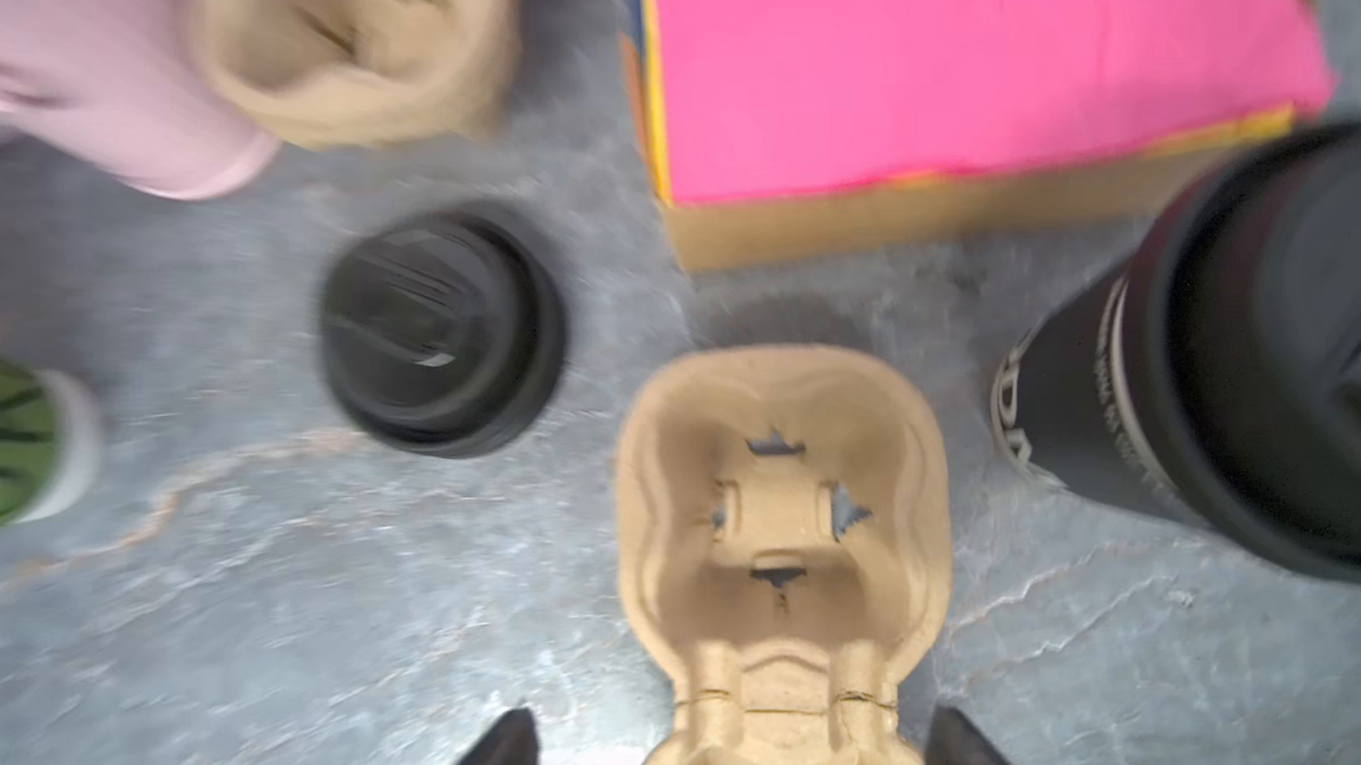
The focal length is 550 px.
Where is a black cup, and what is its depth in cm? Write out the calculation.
Location: (1265, 391)
Endpoints: (1249, 155), (1249, 549)
Size in pixels = 549 - 155 = 394 px
True size ~ 7.5 cm
Depth = focal length * true size / size in pixels = 550 * 7.5 / 394 = 10.5 cm
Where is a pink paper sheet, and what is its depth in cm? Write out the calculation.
Location: (850, 70)
Endpoints: (664, 78), (1315, 25)
Size in pixels = sqrt((1315 - 664)**2 + (78 - 25)**2) = 653 px
True size ~ 20.3 cm
Depth = focal length * true size / size in pixels = 550 * 20.3 / 653 = 17.1 cm
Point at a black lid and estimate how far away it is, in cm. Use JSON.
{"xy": [440, 323], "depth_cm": 19.8}
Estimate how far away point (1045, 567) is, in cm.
21.4
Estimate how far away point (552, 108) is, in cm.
24.0
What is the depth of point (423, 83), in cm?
17.4
